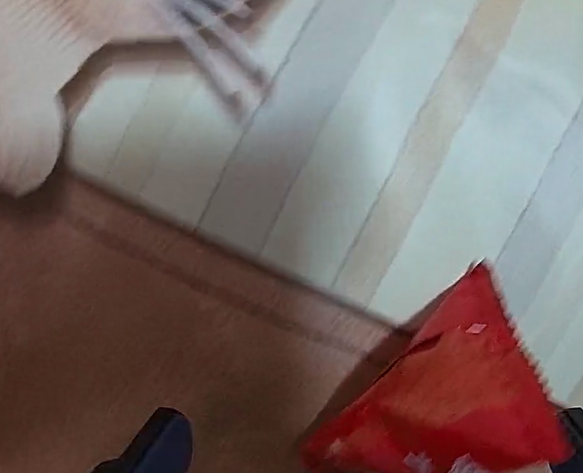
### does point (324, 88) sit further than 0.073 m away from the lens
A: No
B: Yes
B

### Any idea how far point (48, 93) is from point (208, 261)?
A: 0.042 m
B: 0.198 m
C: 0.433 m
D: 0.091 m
D

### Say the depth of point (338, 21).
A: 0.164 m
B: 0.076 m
A

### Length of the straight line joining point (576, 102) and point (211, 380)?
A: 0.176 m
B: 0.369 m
A

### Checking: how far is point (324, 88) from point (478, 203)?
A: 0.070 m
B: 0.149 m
A

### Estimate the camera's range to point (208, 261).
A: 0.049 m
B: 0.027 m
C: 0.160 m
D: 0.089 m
C

